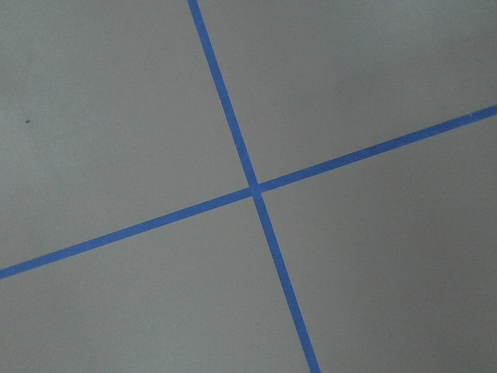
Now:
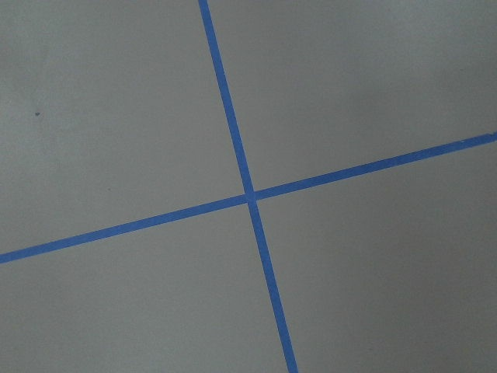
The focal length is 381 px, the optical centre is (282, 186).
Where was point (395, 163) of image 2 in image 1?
[402, 143]
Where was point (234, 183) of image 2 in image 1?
[237, 177]
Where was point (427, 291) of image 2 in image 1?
[445, 272]
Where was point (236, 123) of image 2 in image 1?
[234, 115]
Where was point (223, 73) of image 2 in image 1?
[216, 63]
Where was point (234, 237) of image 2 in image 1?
[242, 232]
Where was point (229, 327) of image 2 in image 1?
[244, 325]
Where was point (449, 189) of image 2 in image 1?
[460, 165]
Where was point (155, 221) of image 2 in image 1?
[159, 223]
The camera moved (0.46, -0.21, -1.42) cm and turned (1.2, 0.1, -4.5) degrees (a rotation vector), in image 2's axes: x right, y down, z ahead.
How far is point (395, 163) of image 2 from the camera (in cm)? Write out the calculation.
Match in image 1: (402, 143)
Lens distortion: small
Corrected for the turn = (402, 143) rotated by (-1.2, -0.1, 4.5) degrees = (404, 161)
Parallax in x = 404 − 395 = 9 px, too small to triangulate
Depth by eye ≈ 40.3 cm
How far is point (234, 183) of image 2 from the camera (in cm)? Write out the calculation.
Match in image 1: (237, 177)
Lens distortion: small
Corrected for the turn = (237, 177) rotated by (-1.2, -0.1, 4.5) degrees = (237, 181)
Parallax in x = 237 − 234 = 3 px, too small to triangulate
Depth by eye ≈ 40.7 cm
